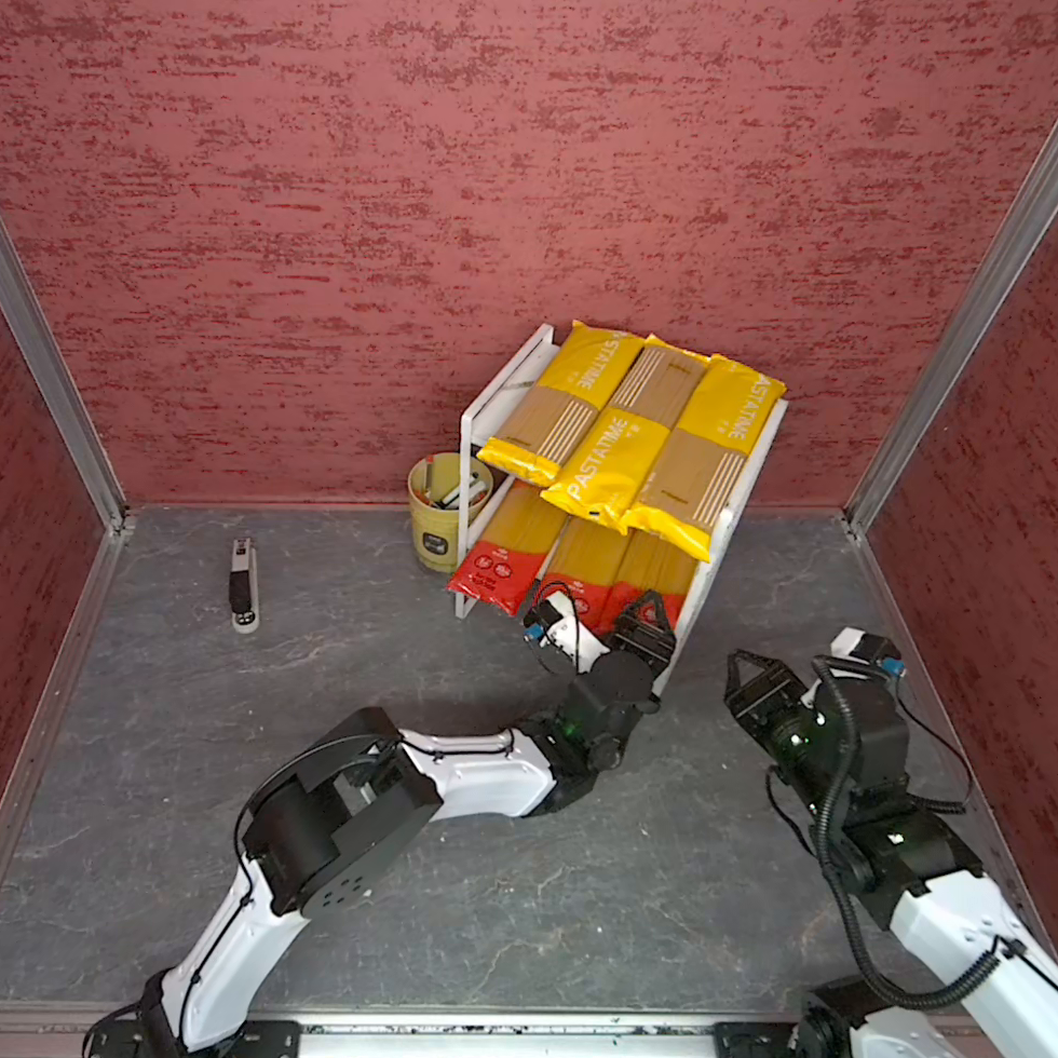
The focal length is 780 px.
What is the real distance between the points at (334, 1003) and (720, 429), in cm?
71.0
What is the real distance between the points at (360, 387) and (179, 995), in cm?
76.2
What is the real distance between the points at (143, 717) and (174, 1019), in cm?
44.2
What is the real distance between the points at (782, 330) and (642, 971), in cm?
79.7
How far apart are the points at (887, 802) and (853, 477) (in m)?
0.762
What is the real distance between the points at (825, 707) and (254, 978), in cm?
49.3
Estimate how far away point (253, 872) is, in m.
0.559
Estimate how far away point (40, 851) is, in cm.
88.9
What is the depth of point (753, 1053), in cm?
75.3
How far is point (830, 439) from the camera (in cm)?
116.9
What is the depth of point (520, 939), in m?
0.833
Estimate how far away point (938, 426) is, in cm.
109.1
